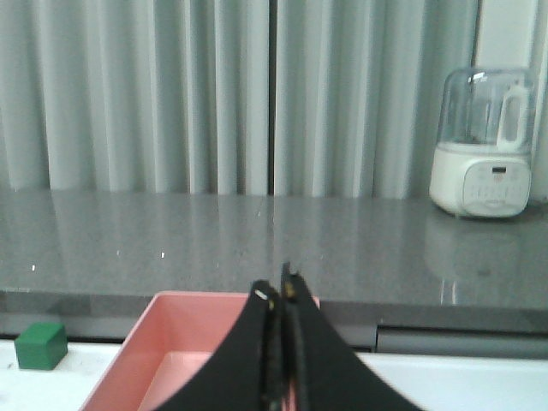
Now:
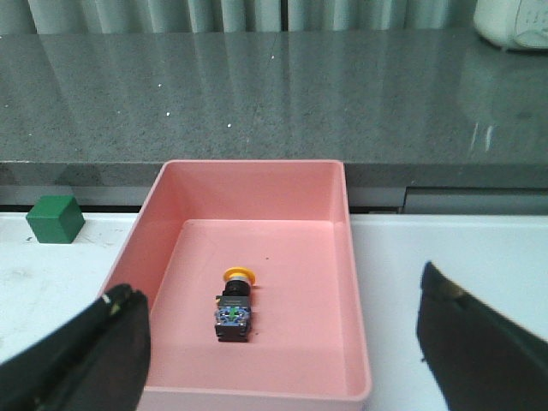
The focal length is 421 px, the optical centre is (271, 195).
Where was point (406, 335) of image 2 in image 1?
out of view
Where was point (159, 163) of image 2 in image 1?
[150, 296]
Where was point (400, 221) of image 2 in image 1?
[374, 361]
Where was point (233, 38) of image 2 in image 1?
[225, 198]
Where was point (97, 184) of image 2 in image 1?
[87, 314]
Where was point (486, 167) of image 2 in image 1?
[446, 308]
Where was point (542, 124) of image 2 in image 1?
[493, 275]
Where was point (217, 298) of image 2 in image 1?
out of view
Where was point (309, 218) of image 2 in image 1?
hidden
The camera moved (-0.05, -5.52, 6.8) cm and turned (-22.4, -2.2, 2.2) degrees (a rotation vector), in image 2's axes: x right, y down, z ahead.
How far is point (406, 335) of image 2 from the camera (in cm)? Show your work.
Same point in image 1: out of view, so can't triangulate
Estimated depth ~ 45.9 cm
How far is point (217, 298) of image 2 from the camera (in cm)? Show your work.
Same point in image 1: out of view, so can't triangulate
Estimated depth ~ 47.2 cm
